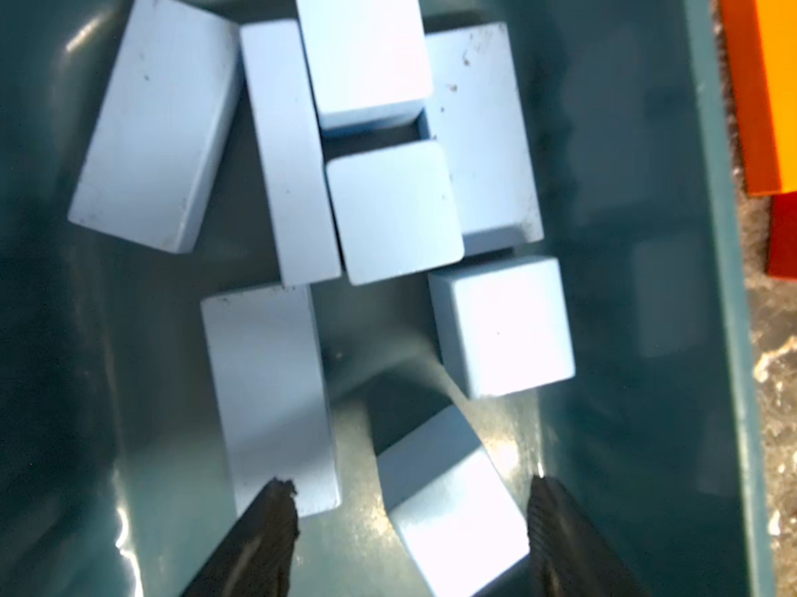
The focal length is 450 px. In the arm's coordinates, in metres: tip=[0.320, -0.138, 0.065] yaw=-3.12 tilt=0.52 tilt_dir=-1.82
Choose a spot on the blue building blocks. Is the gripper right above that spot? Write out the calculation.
Blue building blocks: at (393, 214)
Going straight down, the gripper lands at: (381, 416)
Offset right in the picture ≈ 0.000 m
Offset up in the picture ≈ 0.057 m
Picture right, in the arm's axes = (cos(yaw), sin(yaw)) = (cos(-3.12), sin(-3.12)) = (-1.000, -0.022)
Picture up, in the arm's axes = (-sin(yaw), cos(yaw)) = (0.022, -1.000)
Move = offset right × picture right + offset up × picture up = 0.000 × (-1.000, -0.022) + 0.057 × (0.022, -1.000) = (0.001, -0.057) m
Target = tip + move = (0.320, -0.138) + (0.001, -0.057) = (0.321, -0.195) m
Length of the move = √(0.001² + (-0.057)²) = 0.057 m
Lined up (within 0.02 m)? 0.057 ≥ 0.02, so no
